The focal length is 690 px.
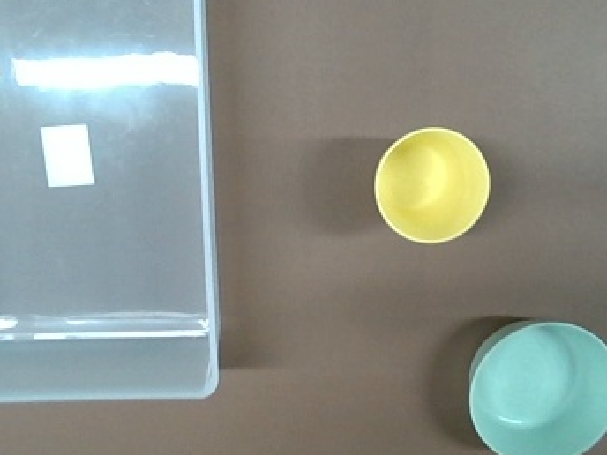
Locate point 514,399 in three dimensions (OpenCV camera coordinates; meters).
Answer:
(0.177, 0.144, 0.563)

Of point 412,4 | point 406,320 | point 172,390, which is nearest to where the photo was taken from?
point 172,390

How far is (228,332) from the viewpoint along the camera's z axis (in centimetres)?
55.3

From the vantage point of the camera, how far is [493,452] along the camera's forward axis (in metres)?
0.57

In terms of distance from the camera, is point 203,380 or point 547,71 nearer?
point 203,380

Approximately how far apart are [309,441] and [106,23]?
0.37 metres

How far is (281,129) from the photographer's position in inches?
20.79

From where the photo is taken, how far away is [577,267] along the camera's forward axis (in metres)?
0.55

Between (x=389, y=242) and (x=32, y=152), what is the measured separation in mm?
284

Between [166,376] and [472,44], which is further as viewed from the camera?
[472,44]

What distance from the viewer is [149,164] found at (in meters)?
0.53

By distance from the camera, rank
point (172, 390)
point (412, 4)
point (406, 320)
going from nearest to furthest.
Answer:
1. point (172, 390)
2. point (412, 4)
3. point (406, 320)

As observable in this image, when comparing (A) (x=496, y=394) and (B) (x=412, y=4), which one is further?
(A) (x=496, y=394)

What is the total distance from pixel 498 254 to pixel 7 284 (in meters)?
0.39

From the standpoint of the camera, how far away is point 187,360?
0.51m

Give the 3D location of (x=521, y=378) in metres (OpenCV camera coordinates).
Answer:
(0.182, 0.126, 0.560)

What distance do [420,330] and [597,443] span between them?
0.619 feet

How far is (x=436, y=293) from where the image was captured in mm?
551

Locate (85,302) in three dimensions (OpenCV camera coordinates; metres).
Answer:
(-0.174, 0.060, 0.546)

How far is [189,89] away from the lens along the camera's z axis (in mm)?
522

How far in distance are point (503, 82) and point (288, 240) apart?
20.5cm

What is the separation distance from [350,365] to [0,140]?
325 millimetres

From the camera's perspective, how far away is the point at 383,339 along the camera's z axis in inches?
21.88
